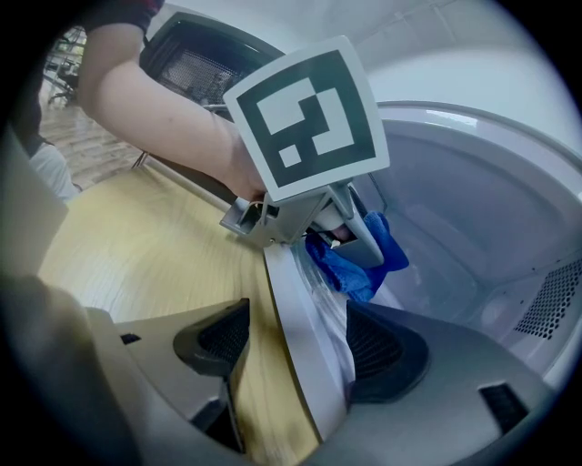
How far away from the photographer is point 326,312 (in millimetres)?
106

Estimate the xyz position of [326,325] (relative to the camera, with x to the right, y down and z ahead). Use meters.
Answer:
(0.028, 0.075, 0.097)

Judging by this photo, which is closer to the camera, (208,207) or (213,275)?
(213,275)

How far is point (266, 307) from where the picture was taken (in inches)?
5.14

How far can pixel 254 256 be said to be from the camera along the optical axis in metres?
0.176

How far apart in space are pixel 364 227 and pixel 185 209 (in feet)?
0.687

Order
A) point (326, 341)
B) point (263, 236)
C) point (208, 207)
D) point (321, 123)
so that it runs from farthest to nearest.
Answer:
1. point (208, 207)
2. point (263, 236)
3. point (326, 341)
4. point (321, 123)

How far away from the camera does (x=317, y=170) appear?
0.075 metres

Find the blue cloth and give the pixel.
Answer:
[348,279]

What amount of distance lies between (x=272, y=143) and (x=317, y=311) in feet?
0.415

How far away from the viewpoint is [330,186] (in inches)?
3.15

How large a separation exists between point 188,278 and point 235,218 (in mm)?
77

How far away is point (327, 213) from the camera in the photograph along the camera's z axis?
0.364 ft

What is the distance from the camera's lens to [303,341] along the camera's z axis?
91mm

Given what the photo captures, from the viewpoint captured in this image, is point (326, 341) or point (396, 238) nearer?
point (326, 341)

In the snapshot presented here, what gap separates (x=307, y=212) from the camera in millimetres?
96

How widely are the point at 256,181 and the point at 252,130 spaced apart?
5.3cm

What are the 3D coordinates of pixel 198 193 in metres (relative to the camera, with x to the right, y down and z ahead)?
(-0.146, -0.061, 0.186)

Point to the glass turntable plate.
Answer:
(292, 291)
